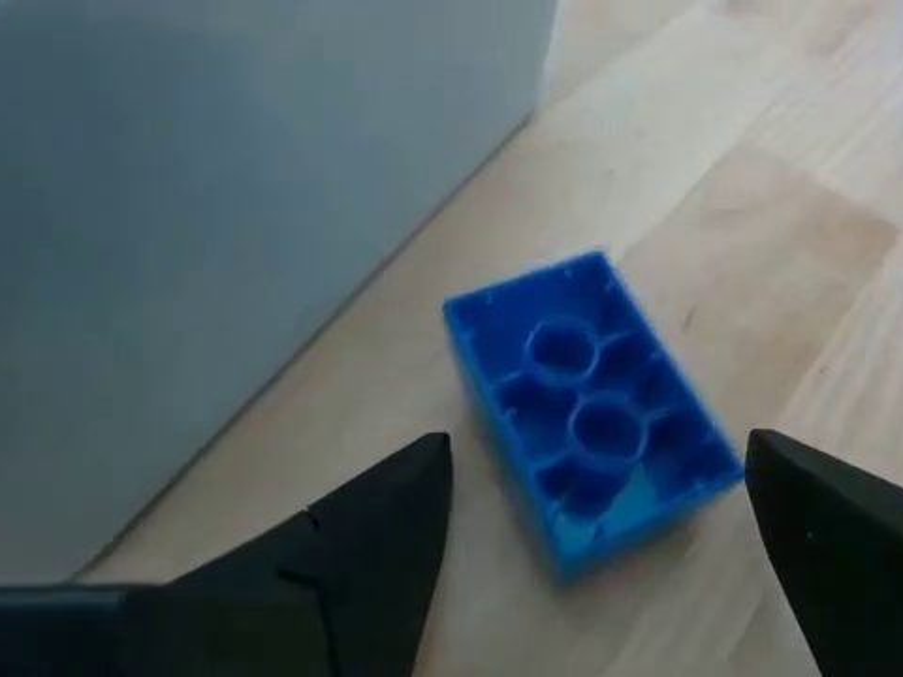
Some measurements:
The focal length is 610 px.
Query: Reply with right or left: which side of the small blue block near [591, 405] is the light grey bin near [215, 226] on in the image?
Result: Left
Query: Avoiding the small blue block near [591, 405]: gripper up or down in frame?
Result: Down
Query: On the screen, to get to the small blue block near [591, 405], which vertical direction does the light grey bin near [215, 226] need to take?
Result: Down
